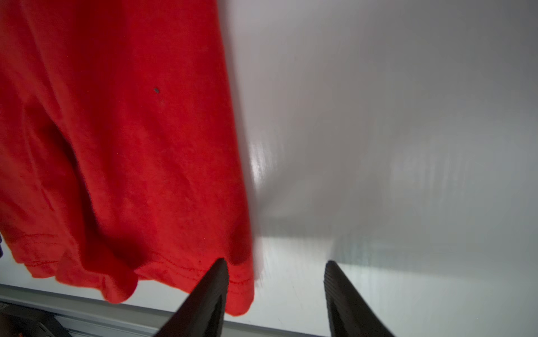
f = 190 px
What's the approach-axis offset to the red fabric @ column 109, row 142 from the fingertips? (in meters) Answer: 0.031
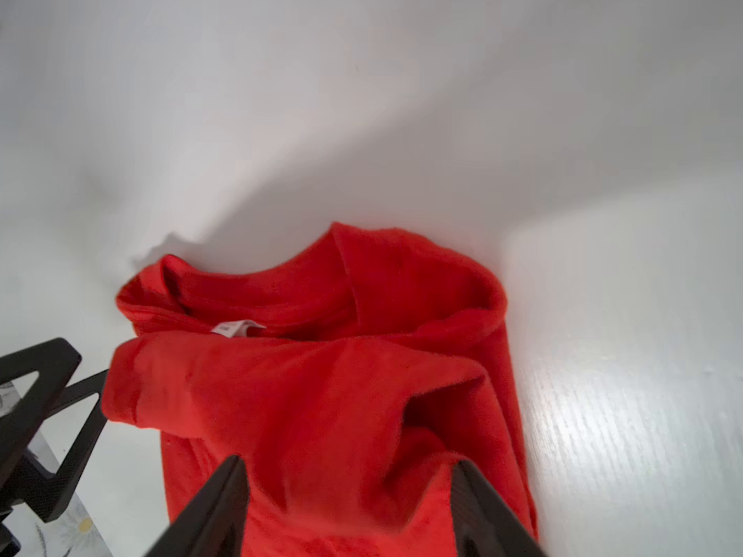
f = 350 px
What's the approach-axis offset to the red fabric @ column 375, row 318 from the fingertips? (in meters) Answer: 0.064
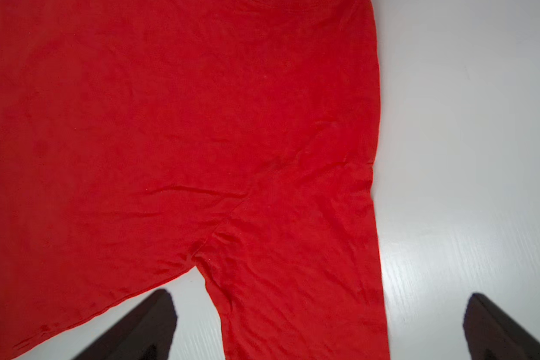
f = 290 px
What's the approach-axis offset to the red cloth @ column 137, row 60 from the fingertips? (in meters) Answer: 0.244
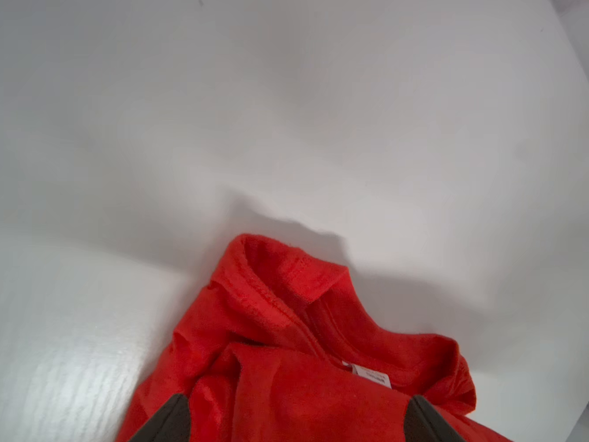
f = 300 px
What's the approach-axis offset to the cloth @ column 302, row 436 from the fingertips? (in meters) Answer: 0.009
